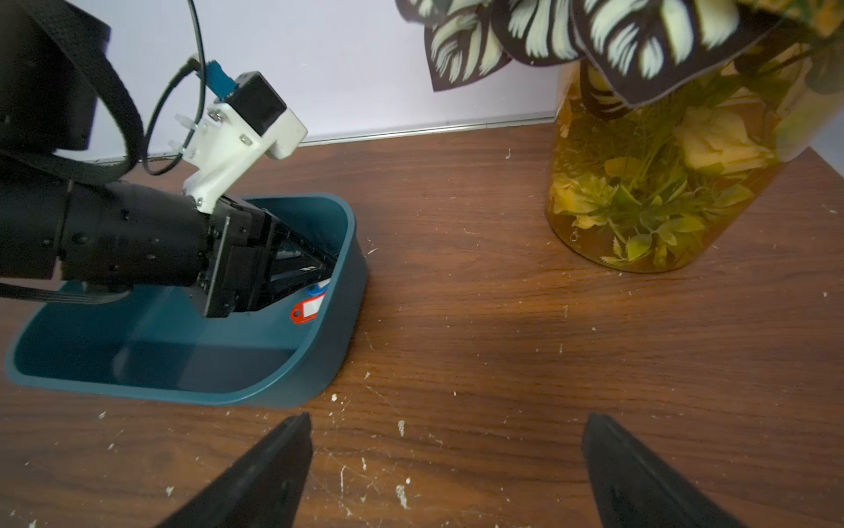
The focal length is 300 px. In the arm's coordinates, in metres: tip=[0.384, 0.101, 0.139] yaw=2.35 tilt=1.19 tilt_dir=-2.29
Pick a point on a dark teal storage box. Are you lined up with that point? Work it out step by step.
Dark teal storage box: pixel (150, 353)
Where the gripper would land, going straight down: (467, 487)
Error right in the picture ≈ -0.289 m
Error up in the picture ≈ 0.096 m
Picture right, in the arm's axes = (cos(yaw), sin(yaw)) = (cos(2.35), sin(2.35)) = (-0.703, 0.711)
Picture up, in the arm's axes = (-sin(yaw), cos(yaw)) = (-0.711, -0.703)
Move = error right × picture right + error up × picture up = -0.289 × (-0.703, 0.711) + 0.096 × (-0.711, -0.703) = (0.135, -0.273) m
Target = tip + move = (0.384, 0.101) + (0.135, -0.273) = (0.519, -0.172) m
Distance to move = √(0.135² + (-0.273)²) = 0.305 m
Lined up (within 0.02 m)? 0.305 ≥ 0.02, so no
